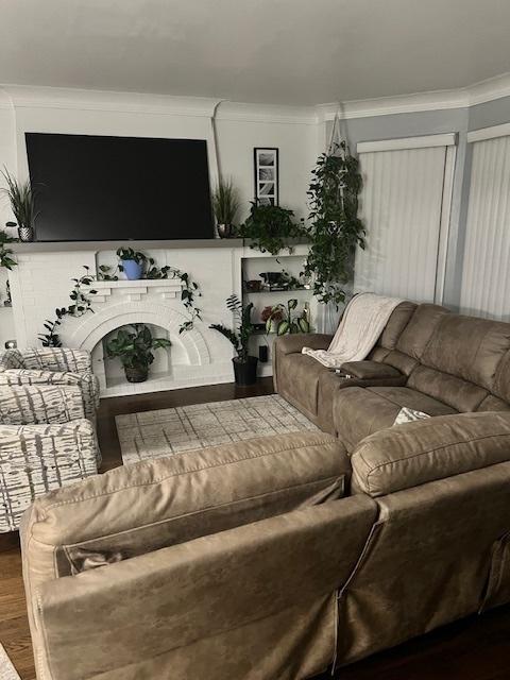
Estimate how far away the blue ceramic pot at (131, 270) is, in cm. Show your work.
Edge pixels: (121, 269), (143, 269)
Physical size ≈ 20.2 cm
Size in the image = 143 - 121 = 22 px
Focal length ≈ 470 px
Depth = focal length × physical size / size in the image = 470 × 20.2 / 22 = 431.5 cm
